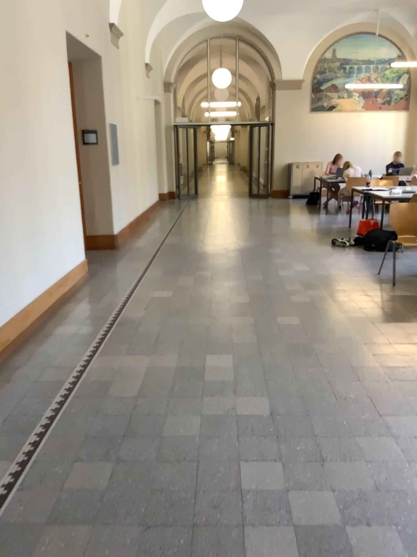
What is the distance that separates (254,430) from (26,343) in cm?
208

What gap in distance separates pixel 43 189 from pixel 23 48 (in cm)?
117

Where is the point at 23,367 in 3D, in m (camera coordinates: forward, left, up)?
(3.27, 1.29, -0.67)

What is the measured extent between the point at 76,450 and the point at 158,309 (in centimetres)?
211

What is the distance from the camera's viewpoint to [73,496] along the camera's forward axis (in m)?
2.03

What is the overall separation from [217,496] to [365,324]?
2374 mm

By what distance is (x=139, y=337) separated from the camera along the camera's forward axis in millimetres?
3750

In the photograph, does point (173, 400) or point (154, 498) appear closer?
point (154, 498)

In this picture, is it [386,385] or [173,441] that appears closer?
[173,441]

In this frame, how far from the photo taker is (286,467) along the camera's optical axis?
219cm

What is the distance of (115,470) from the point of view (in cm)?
219

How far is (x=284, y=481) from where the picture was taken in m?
2.11

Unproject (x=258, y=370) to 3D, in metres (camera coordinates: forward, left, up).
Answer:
(3.17, -0.35, -0.66)

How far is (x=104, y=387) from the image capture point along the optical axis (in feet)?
9.74

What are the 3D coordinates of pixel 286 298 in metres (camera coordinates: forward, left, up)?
(4.63, -0.78, -0.25)

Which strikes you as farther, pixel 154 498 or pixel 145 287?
pixel 145 287

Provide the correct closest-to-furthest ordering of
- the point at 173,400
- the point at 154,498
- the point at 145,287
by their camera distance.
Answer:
the point at 154,498
the point at 173,400
the point at 145,287

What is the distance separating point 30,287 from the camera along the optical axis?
393 centimetres

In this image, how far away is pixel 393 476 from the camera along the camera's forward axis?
213cm

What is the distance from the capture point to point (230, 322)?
403 centimetres

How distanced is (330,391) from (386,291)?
7.44ft

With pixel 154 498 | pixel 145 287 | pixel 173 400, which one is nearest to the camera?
pixel 154 498

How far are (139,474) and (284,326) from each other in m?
2.06
